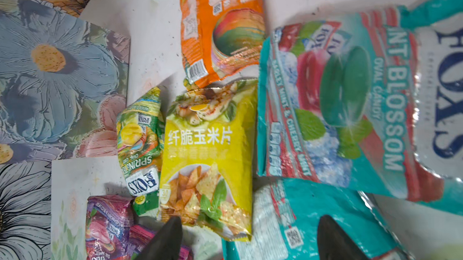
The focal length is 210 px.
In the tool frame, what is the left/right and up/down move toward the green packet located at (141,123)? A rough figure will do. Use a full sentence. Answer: To line the gripper up with the green packet located at (141,123) in its own frame, it should move 16 centimeters left and 6 centimeters down.
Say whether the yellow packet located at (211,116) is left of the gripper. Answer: yes
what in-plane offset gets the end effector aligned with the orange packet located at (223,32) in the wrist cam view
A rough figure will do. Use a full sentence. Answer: To aim the arm at the orange packet located at (223,32), jog it 3 centimeters left and 5 centimeters up.
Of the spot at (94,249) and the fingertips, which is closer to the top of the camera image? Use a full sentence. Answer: The fingertips are nearer the top of the camera image than the spot at (94,249).
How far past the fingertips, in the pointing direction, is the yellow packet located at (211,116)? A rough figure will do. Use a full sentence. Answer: Depth-wise, along the approach, the yellow packet located at (211,116) lies in front of the fingers by 13 centimeters.
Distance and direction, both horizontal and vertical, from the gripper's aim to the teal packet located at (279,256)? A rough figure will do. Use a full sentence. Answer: Before approaching the teal packet located at (279,256), the arm must first move 2 centimeters right and 9 centimeters down.
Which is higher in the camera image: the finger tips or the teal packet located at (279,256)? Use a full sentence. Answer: In the camera image, the finger tips appear higher than the teal packet located at (279,256).
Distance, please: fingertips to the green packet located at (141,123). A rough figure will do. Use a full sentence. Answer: The gap from the gripper tips to the green packet located at (141,123) is around 25 centimeters.
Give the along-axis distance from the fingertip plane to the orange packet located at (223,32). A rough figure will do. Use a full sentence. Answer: The along-axis distance from the fingertips to the orange packet located at (223,32) works out to 16 centimeters.
